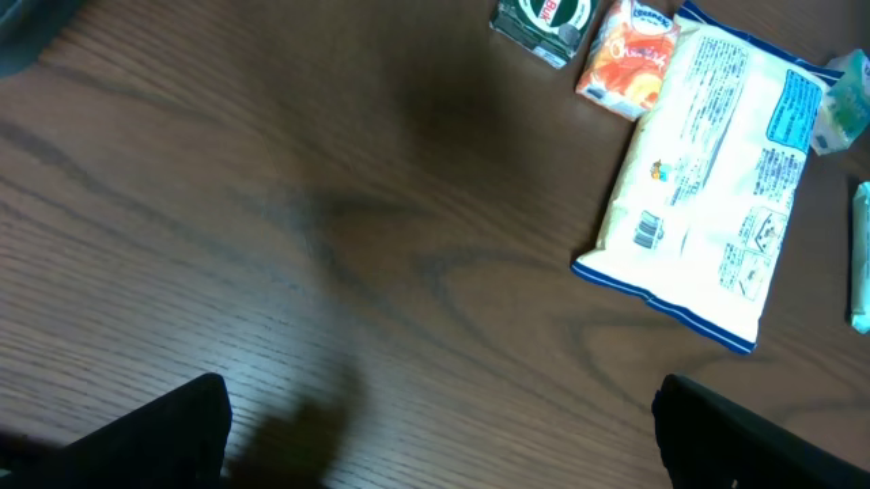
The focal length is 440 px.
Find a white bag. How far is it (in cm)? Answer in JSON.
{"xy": [684, 253], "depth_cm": 29.3}
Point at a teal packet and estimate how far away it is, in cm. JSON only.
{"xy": [844, 114], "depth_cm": 34.4}
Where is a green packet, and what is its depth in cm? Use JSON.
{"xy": [545, 25], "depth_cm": 29.0}
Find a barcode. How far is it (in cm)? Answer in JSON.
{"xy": [647, 232], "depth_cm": 29.5}
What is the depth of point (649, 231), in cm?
29.5
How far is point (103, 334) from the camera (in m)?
0.24
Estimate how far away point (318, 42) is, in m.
0.28
